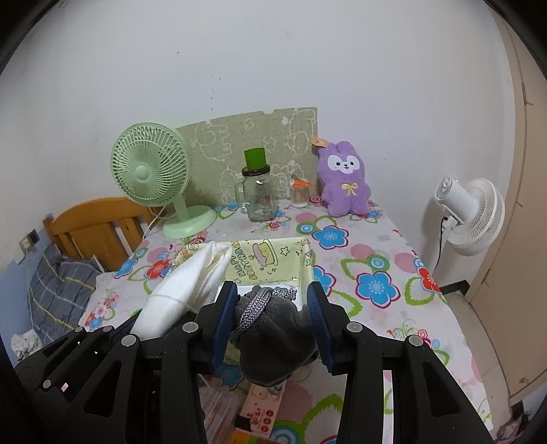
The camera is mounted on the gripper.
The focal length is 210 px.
How do the flowered cloth @ (376, 283) and the spot at pixel (313, 114) compare, which is closer to the camera?
Answer: flowered cloth @ (376, 283)
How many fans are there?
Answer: There are two fans.
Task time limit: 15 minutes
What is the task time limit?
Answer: The task time limit is 15 minutes.
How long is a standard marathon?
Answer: About 42.2 kilometres.
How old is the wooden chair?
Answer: Can't tell from the photo.
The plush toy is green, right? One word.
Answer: Purple.
